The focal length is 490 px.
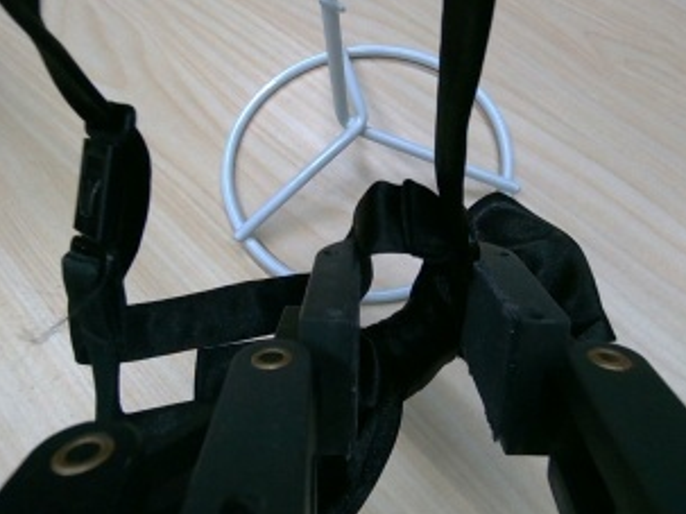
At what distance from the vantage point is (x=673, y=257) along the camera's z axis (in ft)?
0.673

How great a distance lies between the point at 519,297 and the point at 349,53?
21.1 centimetres

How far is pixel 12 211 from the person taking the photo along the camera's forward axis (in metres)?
0.240

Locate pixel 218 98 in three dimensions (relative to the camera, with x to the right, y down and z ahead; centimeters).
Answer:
(-6.3, -8.1, 25.4)

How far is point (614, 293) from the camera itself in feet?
0.662

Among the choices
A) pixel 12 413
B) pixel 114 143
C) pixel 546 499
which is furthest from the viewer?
pixel 12 413

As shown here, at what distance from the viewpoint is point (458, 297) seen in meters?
0.097

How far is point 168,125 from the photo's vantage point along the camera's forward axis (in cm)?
25.1

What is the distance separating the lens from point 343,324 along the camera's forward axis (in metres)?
0.075

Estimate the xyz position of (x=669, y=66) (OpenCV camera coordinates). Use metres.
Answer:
(0.166, -0.097, 0.240)

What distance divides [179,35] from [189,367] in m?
0.182

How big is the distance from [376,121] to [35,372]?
18.7 centimetres

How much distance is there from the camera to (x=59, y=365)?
8.29 inches

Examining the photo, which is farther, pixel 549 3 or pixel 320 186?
pixel 549 3

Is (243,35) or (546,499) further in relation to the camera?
(243,35)

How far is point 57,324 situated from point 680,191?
0.927 feet

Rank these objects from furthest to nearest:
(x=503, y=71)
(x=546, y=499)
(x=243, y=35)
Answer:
1. (x=243, y=35)
2. (x=503, y=71)
3. (x=546, y=499)

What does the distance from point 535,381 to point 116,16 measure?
302 mm

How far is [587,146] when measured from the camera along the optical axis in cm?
22.8

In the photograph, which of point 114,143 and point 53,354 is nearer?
point 114,143

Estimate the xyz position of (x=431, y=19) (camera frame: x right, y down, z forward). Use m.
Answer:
(0.048, -0.129, 0.262)

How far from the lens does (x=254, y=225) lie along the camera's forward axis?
0.706ft
